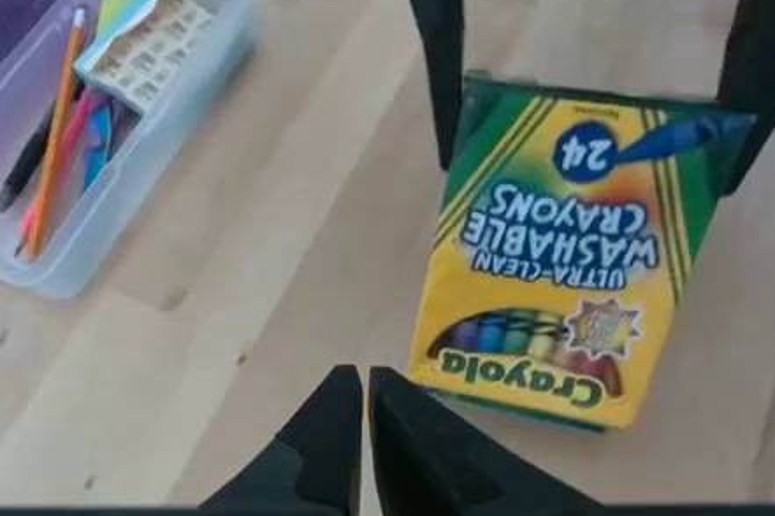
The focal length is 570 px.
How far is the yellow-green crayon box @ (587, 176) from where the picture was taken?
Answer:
Close to 0.159 meters.
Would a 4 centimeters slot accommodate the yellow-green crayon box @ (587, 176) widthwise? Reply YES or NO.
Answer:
NO.
